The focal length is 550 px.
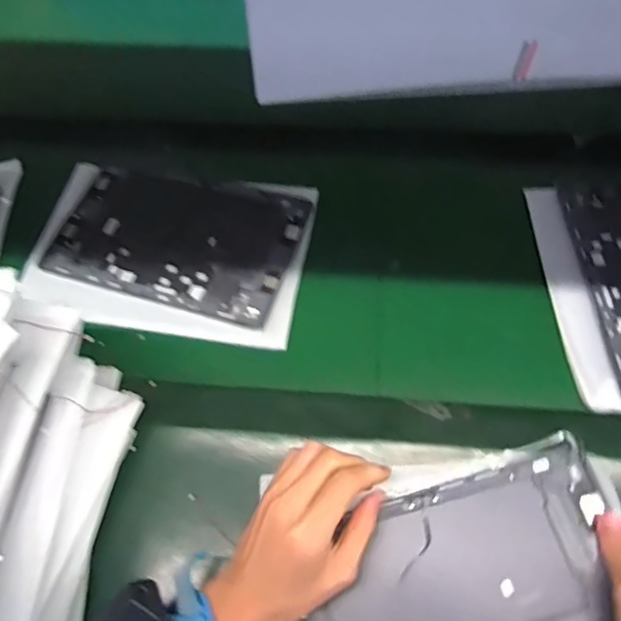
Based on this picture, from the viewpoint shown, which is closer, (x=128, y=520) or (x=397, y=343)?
(x=128, y=520)

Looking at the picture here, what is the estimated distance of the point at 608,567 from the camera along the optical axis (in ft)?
1.26

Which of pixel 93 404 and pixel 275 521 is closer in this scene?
pixel 275 521

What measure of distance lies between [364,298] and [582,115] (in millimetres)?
361

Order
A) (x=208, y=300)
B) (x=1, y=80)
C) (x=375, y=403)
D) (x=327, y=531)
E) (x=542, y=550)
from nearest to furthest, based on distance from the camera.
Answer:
(x=327, y=531)
(x=542, y=550)
(x=375, y=403)
(x=208, y=300)
(x=1, y=80)

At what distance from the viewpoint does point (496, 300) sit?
0.54 metres

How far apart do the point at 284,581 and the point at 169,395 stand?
194mm

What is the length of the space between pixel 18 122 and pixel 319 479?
2.114 ft

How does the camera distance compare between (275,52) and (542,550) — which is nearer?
(542,550)

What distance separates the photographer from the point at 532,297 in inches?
21.14

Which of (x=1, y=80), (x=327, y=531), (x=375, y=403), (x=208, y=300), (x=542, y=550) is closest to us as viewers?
(x=327, y=531)

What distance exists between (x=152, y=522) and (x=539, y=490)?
30.1cm

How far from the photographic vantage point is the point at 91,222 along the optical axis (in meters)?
0.60

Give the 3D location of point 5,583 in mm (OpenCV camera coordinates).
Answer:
(-202, 180, 362)

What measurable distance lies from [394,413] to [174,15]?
2.925 ft

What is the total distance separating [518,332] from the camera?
0.52 metres

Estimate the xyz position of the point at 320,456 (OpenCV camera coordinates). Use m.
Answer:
(0.007, 0.104, 0.391)

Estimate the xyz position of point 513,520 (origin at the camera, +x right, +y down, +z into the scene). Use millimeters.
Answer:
(152, 157, 412)

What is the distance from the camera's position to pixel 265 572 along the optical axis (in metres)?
0.36

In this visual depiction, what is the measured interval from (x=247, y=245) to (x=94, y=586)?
0.34m

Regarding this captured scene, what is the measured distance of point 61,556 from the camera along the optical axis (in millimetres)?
393

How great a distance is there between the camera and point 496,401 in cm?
49.7

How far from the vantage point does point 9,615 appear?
359mm
